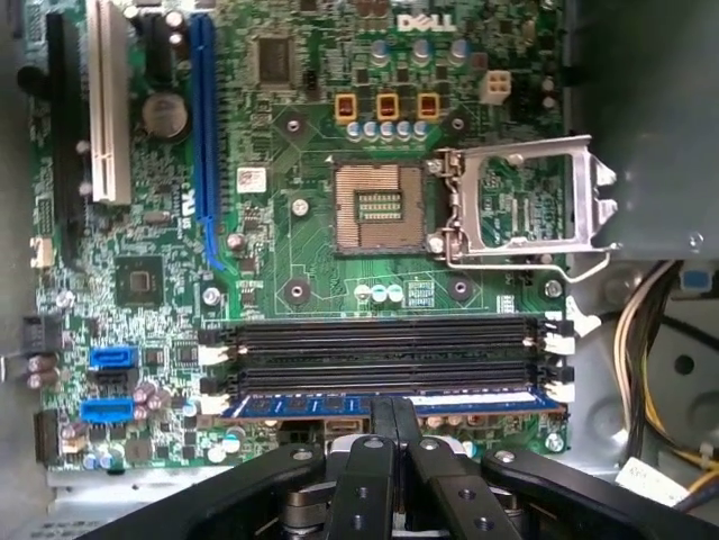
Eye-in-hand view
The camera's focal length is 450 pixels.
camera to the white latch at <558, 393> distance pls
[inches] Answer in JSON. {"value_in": 7.4}
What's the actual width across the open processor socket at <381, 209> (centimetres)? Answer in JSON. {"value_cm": 3.9}
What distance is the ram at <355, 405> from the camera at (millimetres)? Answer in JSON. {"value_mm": 188}
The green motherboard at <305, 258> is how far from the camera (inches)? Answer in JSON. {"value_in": 8.0}
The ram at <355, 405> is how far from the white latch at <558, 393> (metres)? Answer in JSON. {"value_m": 0.087}
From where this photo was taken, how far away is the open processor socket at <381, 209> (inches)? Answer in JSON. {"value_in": 8.0}
